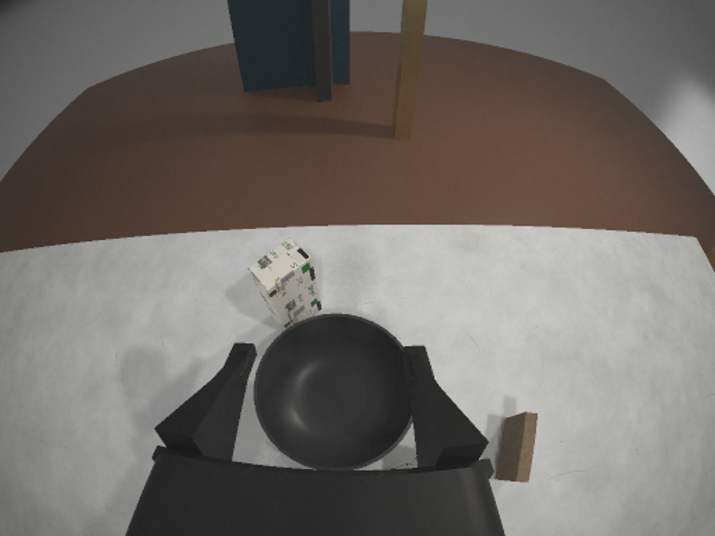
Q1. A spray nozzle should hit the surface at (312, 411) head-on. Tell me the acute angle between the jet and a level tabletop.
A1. 88°

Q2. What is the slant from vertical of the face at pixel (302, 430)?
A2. 50°

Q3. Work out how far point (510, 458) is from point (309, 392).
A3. 193 millimetres

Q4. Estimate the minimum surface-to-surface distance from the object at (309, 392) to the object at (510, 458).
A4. 97 millimetres

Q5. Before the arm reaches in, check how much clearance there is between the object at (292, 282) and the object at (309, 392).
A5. 12 millimetres

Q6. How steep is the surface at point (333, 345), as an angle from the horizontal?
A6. 43°

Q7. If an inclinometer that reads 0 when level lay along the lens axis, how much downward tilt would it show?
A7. 56°

